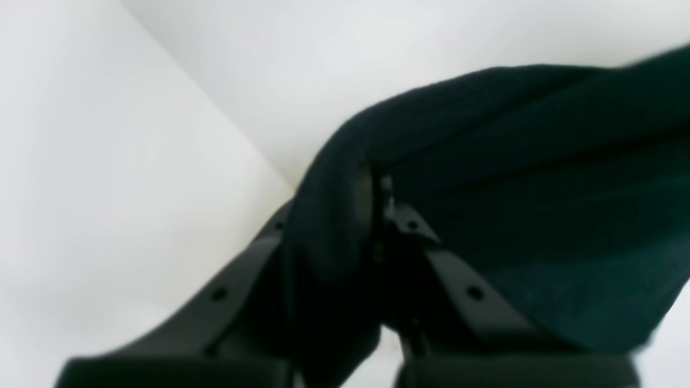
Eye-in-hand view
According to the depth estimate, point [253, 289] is 7.0 centimetres from the camera.
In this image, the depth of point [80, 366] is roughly 4.1 centimetres.
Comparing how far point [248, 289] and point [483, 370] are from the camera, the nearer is point [483, 370].
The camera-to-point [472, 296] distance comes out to 6.7 centimetres.
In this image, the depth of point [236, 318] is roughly 6.2 centimetres.
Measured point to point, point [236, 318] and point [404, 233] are 5.4 centimetres apart.
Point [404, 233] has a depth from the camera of 9.4 centimetres.
